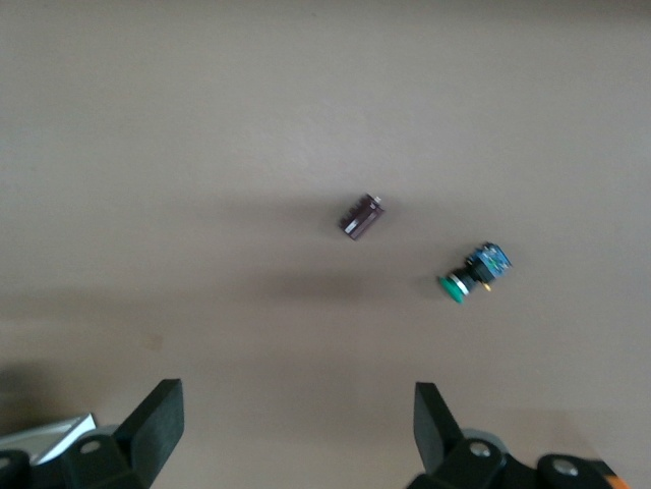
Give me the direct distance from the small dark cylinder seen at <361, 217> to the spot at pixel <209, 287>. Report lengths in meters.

Roughly 0.214 metres

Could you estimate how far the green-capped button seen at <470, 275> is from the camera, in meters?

Roughly 0.468 metres

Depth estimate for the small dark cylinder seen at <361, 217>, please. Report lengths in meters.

Roughly 0.456 metres

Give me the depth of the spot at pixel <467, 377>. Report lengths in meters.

Roughly 0.515 metres

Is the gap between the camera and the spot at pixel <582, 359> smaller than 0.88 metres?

Yes

